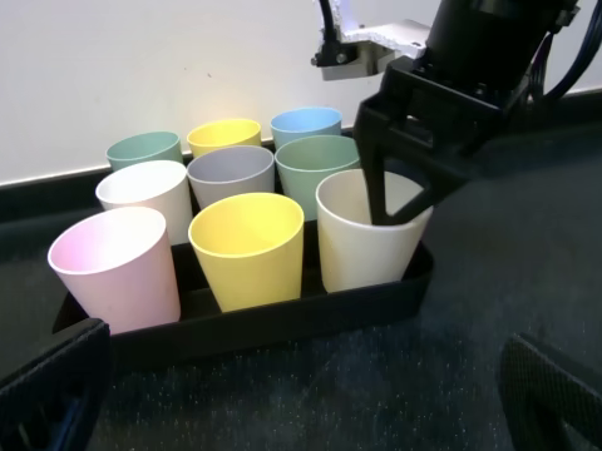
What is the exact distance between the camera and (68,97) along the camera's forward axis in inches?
18.20

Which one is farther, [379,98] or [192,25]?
[192,25]

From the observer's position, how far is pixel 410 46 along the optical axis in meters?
0.22

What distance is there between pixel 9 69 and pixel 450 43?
0.47m

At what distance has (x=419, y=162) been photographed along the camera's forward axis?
0.688 ft

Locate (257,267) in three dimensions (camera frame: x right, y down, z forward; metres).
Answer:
(-0.027, 0.026, 0.254)

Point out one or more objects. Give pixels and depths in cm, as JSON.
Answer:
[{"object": "black rectangular plastic tray", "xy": [267, 332], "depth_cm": 28.4}, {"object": "cream cup", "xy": [361, 259], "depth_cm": 27.6}]

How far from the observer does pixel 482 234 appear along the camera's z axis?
0.39 m

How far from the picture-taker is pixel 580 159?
510 millimetres

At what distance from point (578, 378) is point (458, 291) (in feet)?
0.85

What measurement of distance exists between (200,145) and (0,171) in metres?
0.28

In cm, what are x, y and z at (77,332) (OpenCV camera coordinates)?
(-4.8, 2.3, 8.5)

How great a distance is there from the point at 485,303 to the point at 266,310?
0.17 m

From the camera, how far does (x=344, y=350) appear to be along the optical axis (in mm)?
286

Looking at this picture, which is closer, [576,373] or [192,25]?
[576,373]

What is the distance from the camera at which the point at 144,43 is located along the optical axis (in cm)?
44.8

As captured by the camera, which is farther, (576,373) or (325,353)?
(325,353)

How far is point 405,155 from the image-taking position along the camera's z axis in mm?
212
